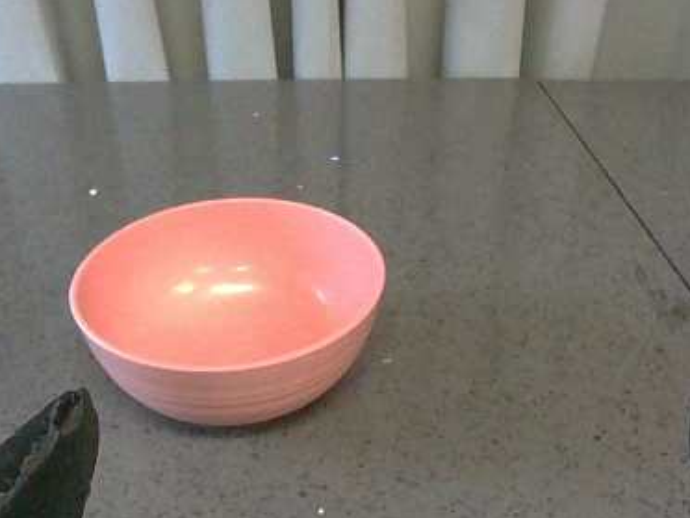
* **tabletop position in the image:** (x=646, y=249)
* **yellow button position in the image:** Not in frame.
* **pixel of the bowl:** (x=229, y=310)
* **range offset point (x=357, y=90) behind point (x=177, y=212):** 11.5 inches.
